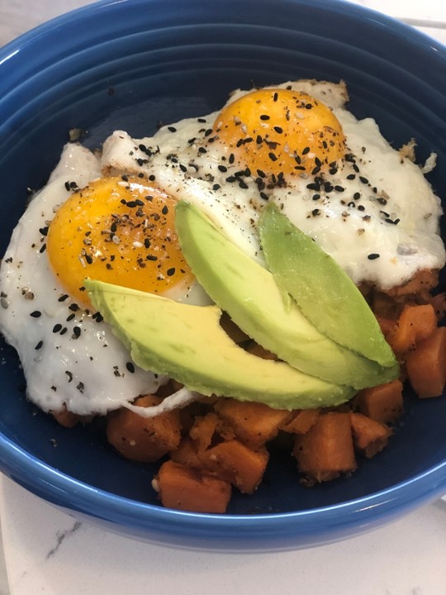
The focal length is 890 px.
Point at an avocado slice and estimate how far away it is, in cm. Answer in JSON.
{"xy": [204, 351], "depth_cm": 26.9}
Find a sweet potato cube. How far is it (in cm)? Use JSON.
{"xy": [252, 421], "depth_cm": 27.8}
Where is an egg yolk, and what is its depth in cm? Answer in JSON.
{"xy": [116, 240], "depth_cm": 29.5}
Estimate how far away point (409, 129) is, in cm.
34.3
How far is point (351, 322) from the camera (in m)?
0.281
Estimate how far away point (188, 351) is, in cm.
26.8
